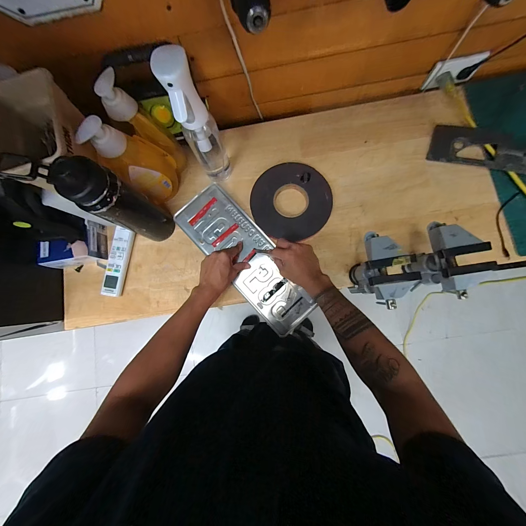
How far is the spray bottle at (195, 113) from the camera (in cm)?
44.3
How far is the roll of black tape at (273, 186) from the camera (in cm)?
54.6
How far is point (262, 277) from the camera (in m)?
0.533
